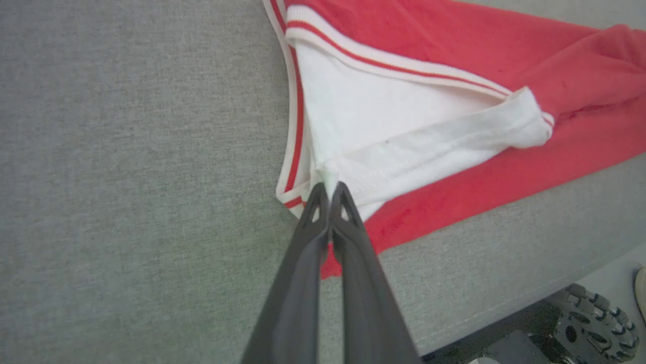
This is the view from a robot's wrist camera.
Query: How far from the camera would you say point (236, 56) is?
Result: It's 5.5 in away.
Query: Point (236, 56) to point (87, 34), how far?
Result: Just about 3.2 in.
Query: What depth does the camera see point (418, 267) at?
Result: 5.6 in, roughly.
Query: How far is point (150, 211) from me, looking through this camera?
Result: 4.5 in or so.
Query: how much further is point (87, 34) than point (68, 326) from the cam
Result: About 1.0 in further away.
